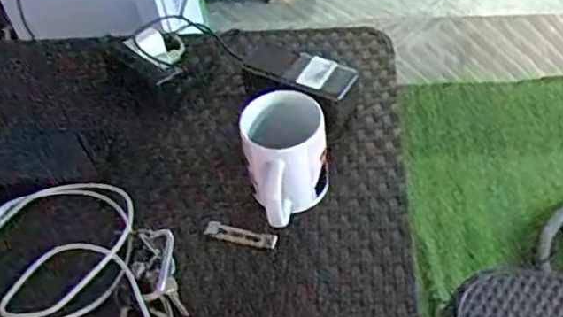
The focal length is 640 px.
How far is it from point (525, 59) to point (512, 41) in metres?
0.067

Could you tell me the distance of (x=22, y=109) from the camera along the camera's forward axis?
709mm

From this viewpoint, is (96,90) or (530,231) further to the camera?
(530,231)

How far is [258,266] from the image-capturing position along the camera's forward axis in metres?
0.613

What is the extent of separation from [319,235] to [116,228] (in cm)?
20.6

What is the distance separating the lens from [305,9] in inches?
62.18

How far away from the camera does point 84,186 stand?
2.264 ft

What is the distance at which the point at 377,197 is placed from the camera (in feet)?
2.167

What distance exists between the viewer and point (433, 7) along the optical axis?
1613 mm

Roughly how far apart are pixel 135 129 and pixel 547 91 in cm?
127.7

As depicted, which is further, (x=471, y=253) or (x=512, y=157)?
(x=512, y=157)

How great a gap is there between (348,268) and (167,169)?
23.0 cm

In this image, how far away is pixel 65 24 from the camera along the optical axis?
1160 mm

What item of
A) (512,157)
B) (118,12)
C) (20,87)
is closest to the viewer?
(20,87)

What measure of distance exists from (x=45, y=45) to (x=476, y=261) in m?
0.976

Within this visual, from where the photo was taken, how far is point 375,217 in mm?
645

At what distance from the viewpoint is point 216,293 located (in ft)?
1.963

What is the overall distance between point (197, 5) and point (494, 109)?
2.628ft

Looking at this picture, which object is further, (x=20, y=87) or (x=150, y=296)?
(x=20, y=87)

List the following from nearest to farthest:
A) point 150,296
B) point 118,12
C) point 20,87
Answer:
point 150,296
point 20,87
point 118,12

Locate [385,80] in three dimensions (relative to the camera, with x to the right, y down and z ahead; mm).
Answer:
(124, -94, 768)

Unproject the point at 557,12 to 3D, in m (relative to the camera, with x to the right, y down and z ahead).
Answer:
(0.671, -0.354, 1.561)

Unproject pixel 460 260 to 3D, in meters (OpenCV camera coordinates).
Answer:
(0.384, 0.219, 1.376)
